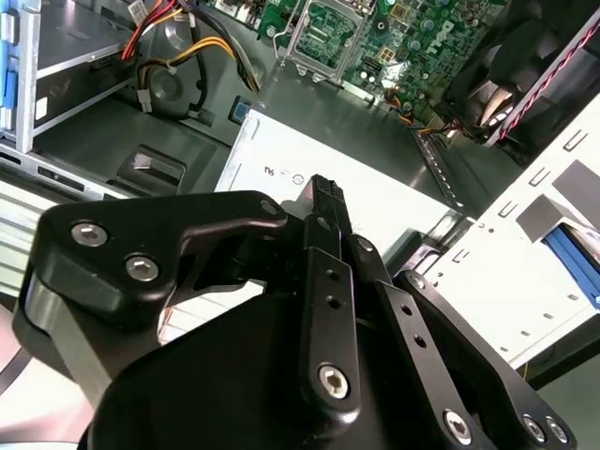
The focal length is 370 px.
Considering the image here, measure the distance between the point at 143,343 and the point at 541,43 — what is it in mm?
231

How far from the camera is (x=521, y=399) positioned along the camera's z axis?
0.271 ft

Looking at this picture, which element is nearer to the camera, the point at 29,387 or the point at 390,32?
the point at 390,32

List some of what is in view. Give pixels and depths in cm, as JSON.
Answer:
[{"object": "disk", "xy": [570, 262], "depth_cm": 32.8}]

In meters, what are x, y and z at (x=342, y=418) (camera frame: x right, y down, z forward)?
(0.007, 0.031, 0.059)

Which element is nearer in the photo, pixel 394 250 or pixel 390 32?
pixel 394 250

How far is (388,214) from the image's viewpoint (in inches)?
8.78

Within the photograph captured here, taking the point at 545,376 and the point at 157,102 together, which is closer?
the point at 157,102

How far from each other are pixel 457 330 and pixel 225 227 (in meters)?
0.069

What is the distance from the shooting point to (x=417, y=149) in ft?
0.935

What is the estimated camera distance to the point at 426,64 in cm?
30.3

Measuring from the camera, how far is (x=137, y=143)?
29.8 cm

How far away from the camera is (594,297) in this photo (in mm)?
296

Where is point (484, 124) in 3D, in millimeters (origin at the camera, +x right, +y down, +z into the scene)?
(110, -59, 219)

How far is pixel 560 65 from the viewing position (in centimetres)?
16.1

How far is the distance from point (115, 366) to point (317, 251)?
5.5 centimetres

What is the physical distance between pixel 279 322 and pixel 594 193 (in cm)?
34.2

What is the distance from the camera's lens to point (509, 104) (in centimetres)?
21.2
